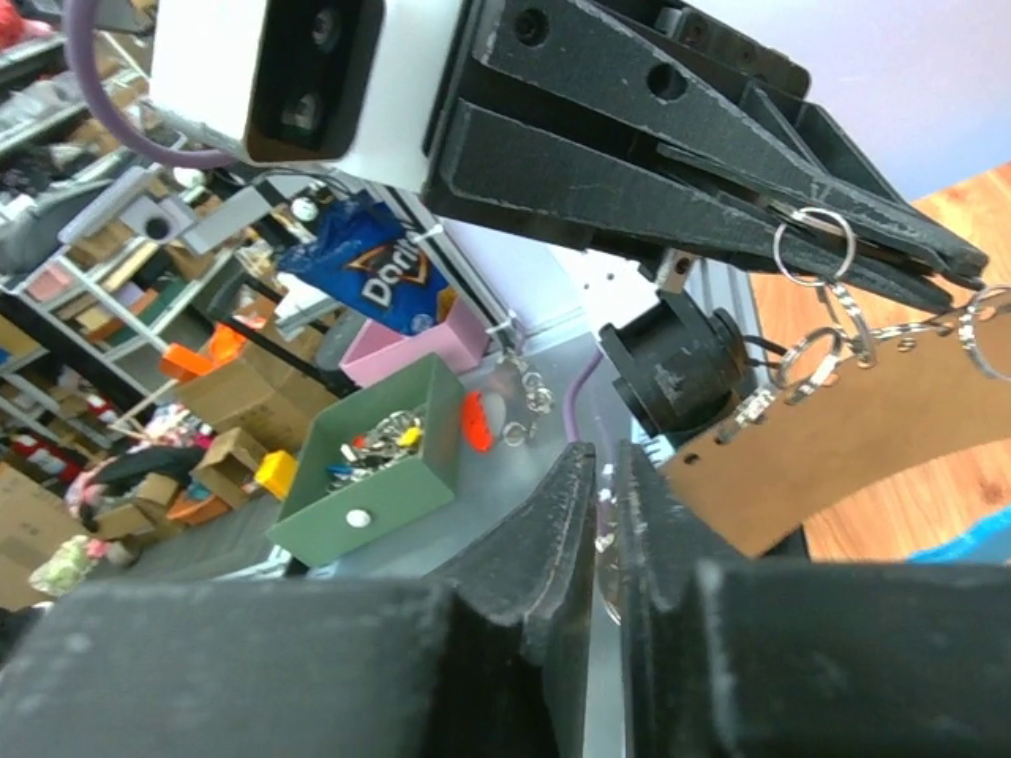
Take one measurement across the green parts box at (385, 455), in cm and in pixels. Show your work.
Actual size ≈ 20.4 cm
Opposite edges: (283, 507), (458, 419)
Size in pixels = sqrt((458 - 283)^2 + (507 - 419)^2) = 196 px
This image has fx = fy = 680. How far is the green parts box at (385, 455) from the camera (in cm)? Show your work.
Depth = focal length * actual size / size in pixels = 680 * 20.4 / 196 = 70.8 cm
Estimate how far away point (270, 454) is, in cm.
285.0
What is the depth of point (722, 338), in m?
0.441
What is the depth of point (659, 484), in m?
0.116
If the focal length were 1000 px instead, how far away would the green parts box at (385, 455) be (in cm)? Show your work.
Depth = focal length * actual size / size in pixels = 1000 * 20.4 / 196 = 104.1 cm
